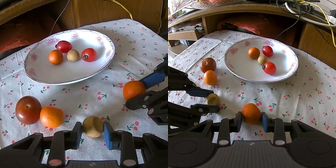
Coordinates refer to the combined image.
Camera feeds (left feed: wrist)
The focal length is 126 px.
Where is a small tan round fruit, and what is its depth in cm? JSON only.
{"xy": [92, 126], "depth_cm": 14.4}
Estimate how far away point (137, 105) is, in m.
0.162
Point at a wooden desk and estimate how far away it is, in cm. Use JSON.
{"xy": [108, 5], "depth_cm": 31.8}
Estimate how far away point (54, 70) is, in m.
0.235
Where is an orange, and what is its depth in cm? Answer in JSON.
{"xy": [51, 117], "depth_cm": 15.6}
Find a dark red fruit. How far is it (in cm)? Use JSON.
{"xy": [28, 110], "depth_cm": 15.3}
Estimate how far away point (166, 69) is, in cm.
14.9
